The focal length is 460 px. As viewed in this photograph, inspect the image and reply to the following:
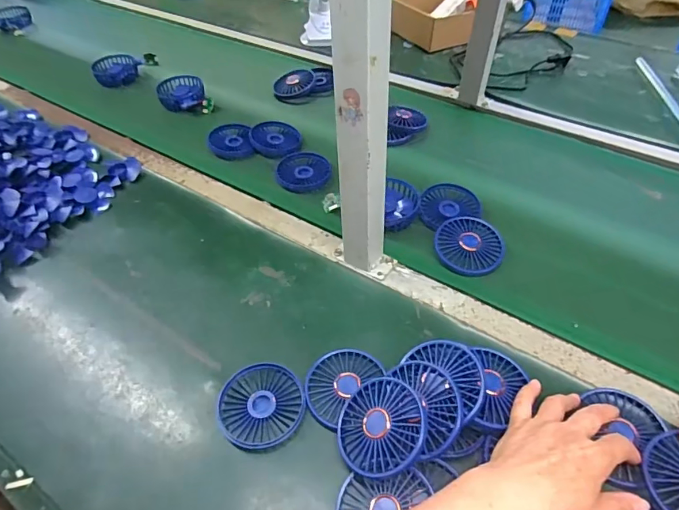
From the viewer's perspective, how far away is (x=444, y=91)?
83.4 cm

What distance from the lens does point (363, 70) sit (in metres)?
0.39

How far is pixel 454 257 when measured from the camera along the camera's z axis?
580 mm

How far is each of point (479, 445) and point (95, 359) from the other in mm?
410

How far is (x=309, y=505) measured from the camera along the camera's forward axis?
1.372 ft

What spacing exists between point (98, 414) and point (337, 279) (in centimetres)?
29.7

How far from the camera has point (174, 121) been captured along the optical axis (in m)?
0.81

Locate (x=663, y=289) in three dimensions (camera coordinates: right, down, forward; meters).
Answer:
(0.400, 0.042, 0.574)

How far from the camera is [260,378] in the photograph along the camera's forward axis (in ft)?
1.59

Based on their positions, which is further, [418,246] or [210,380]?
[418,246]

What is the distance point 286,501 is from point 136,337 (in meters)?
0.25

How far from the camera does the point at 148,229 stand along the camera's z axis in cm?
64.3

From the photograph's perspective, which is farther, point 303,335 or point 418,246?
point 418,246

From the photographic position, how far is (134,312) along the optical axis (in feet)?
1.80

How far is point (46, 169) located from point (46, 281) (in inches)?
8.32

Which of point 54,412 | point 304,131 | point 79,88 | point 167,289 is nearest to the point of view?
point 54,412

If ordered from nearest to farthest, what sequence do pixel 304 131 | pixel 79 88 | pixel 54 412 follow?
pixel 54 412
pixel 304 131
pixel 79 88

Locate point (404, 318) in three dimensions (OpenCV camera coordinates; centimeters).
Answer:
(7.6, 7.4, 53.9)

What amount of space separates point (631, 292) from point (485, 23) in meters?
0.45

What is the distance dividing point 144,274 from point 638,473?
0.57 meters

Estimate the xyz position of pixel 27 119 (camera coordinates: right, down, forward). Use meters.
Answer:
(-0.551, -0.238, 0.795)

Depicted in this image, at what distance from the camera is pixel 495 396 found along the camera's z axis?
44.3cm
